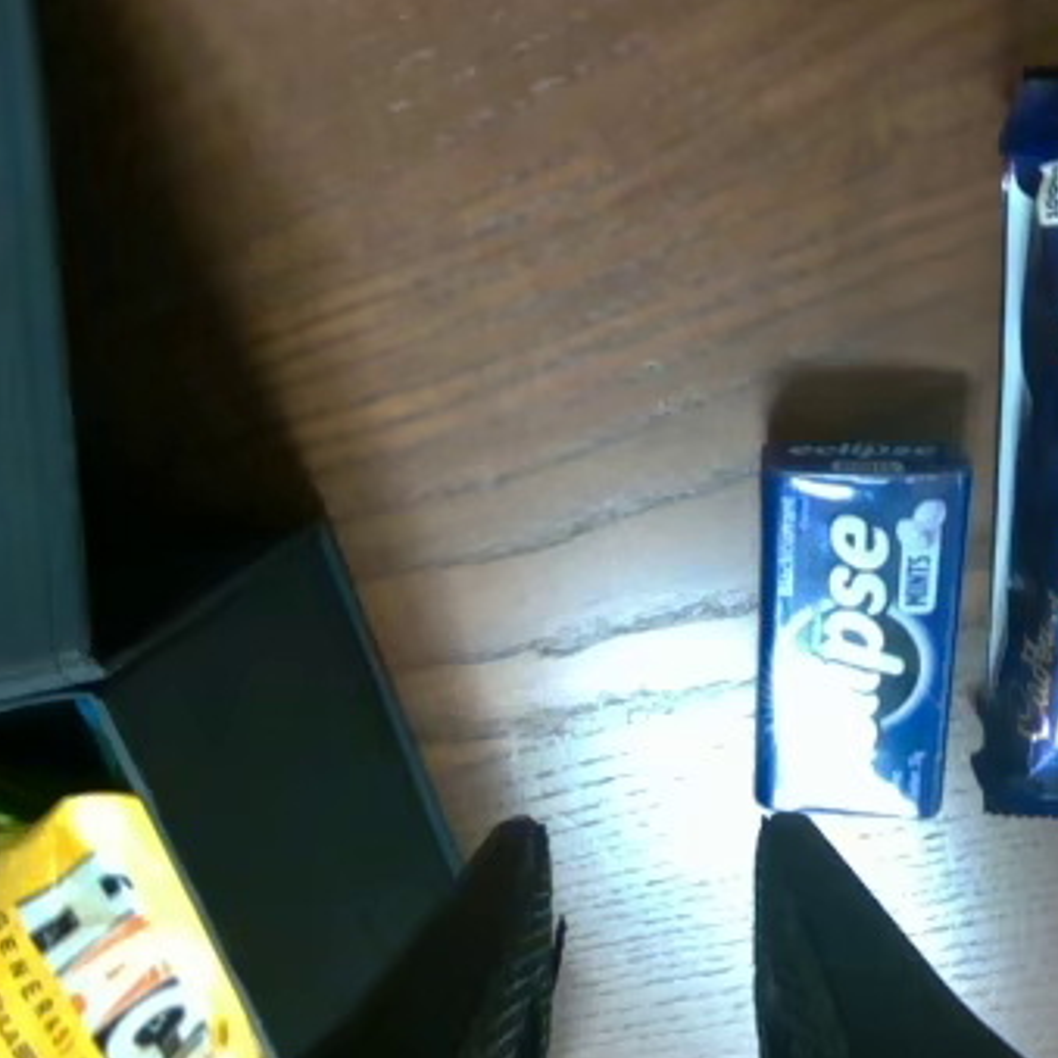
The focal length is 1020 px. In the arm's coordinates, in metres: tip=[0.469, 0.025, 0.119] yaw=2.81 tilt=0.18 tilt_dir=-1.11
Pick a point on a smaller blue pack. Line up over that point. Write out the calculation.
Smaller blue pack: at (859, 497)
Spot straight below the gripper: (721, 509)
Offset right in the image ≈ 0.027 m
Offset up in the image ≈ 0.009 m
Image right, in the arm's axes = (cos(yaw), sin(yaw)) = (cos(2.81), sin(2.81)) = (-0.946, 0.326)
Image up, in the arm's axes = (-sin(yaw), cos(yaw)) = (-0.326, -0.946)
Move = offset right * image right + offset up * image up = 0.027 * (-0.946, 0.326) + 0.009 * (-0.326, -0.946) = (-0.028, 0.000) m
Target = tip + move = (0.469, 0.025) + (-0.028, 0.000) = (0.441, 0.025) m
Distance to move = sqrt((-0.028)^2 + 0.000^2) = 0.028 m
Already lined up (within 0.02 m)? 0.028 >= 0.02, so no
